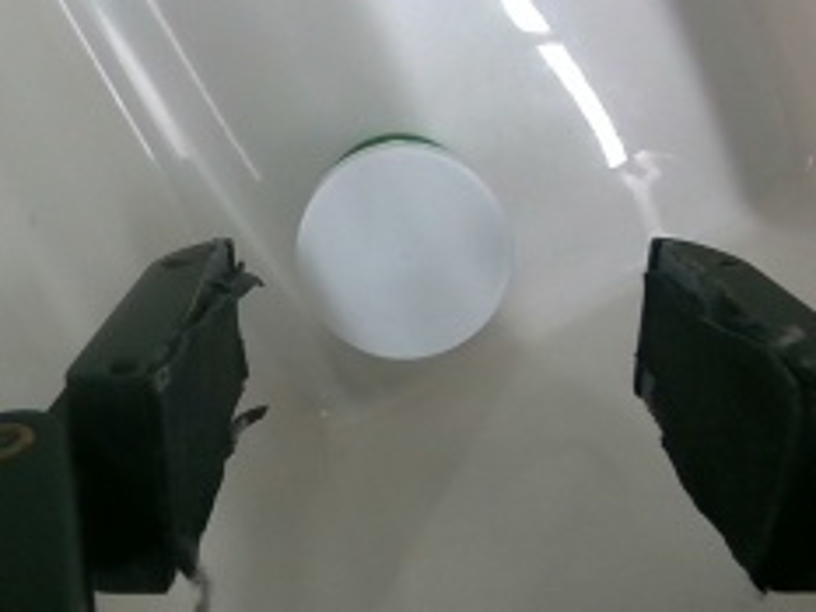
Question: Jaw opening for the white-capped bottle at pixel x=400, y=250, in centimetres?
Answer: 3.9

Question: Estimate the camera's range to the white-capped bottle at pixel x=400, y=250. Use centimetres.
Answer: 13.7

